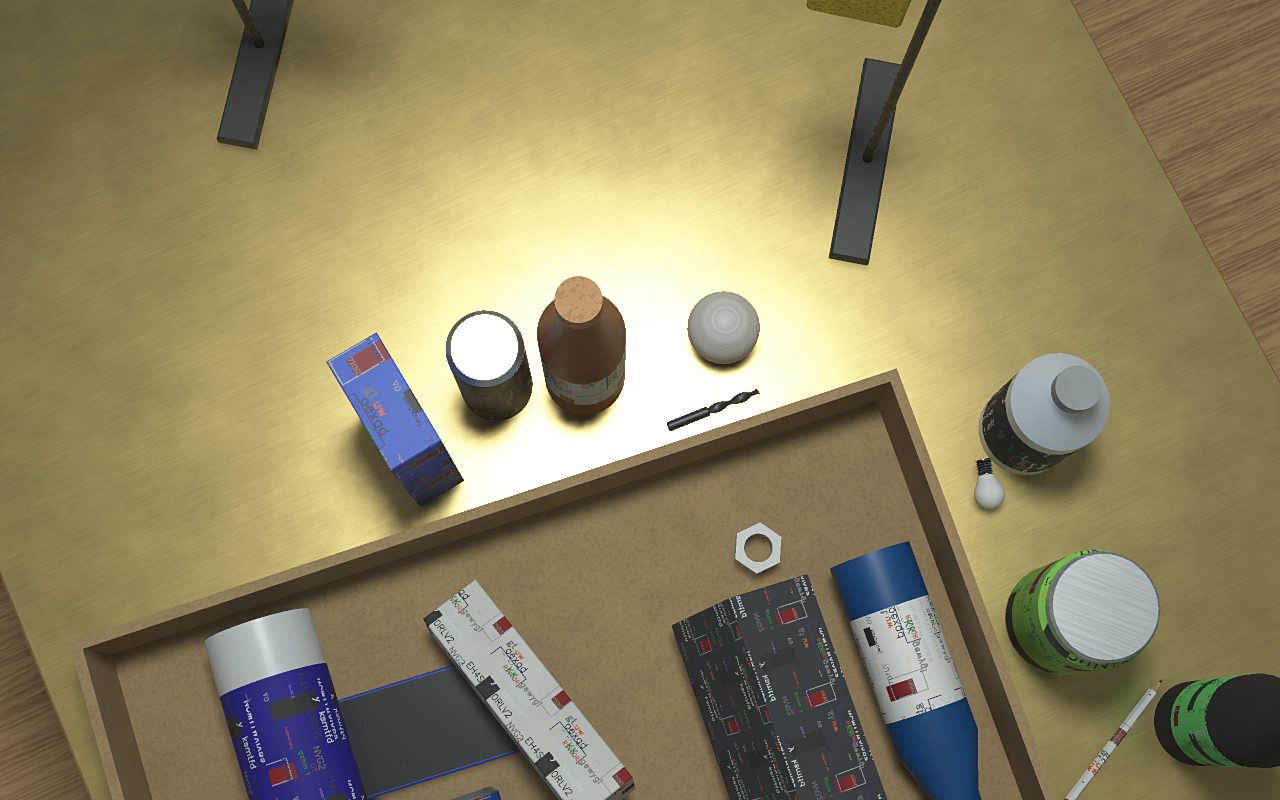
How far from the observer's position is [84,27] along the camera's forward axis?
4.525ft

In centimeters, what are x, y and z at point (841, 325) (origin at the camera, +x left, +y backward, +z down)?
(-15.1, -134.2, -5.6)

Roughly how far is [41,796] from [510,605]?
35.00 inches

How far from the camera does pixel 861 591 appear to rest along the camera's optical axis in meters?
1.247

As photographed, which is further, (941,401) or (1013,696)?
(941,401)

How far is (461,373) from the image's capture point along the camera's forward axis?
1.195 meters

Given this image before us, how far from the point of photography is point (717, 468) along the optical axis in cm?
131.7

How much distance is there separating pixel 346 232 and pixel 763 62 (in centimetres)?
34.5

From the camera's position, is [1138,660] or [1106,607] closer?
[1106,607]

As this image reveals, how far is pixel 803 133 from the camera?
137.0 cm

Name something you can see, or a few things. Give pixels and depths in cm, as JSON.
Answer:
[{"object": "box", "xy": [527, 699], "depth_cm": 122.4}]

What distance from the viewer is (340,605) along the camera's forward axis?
4.247 ft

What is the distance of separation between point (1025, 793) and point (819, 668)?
0.626 ft

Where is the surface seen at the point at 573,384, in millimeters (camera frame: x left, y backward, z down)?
(45, -1216, -11)

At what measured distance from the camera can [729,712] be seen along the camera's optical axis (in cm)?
122.0

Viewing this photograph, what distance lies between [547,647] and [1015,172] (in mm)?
505

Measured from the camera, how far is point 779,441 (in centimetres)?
132.1
